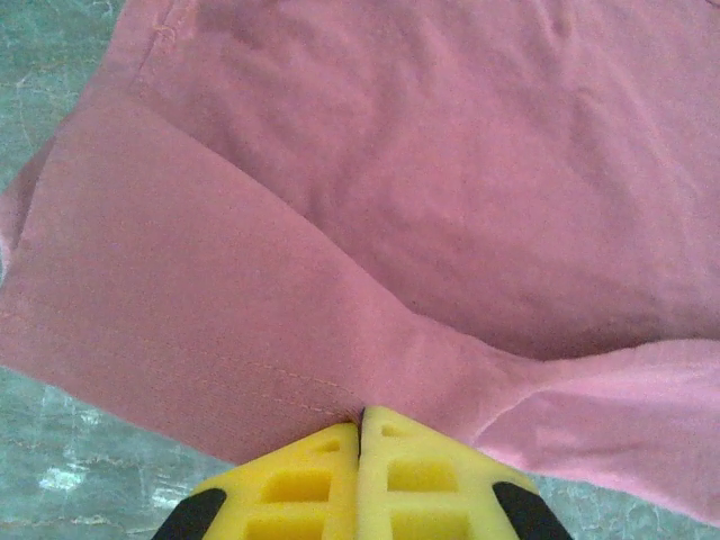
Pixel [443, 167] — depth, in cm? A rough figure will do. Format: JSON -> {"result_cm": 22}
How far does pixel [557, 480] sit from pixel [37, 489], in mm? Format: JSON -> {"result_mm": 256}
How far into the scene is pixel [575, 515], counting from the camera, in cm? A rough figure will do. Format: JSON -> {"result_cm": 25}
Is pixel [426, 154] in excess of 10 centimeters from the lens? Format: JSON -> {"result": true}
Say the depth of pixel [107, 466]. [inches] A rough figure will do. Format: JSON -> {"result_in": 8}
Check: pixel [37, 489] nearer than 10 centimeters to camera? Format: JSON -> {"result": false}
